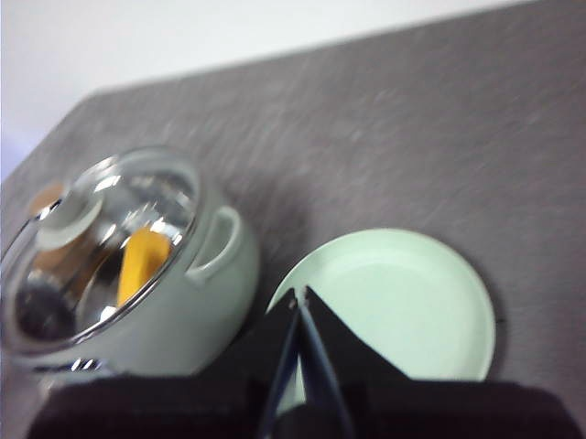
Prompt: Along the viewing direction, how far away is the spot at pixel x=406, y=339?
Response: Around 358mm

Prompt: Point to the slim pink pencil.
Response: Not in frame

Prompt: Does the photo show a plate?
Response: Yes

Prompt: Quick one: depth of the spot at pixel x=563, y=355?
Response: Around 310mm

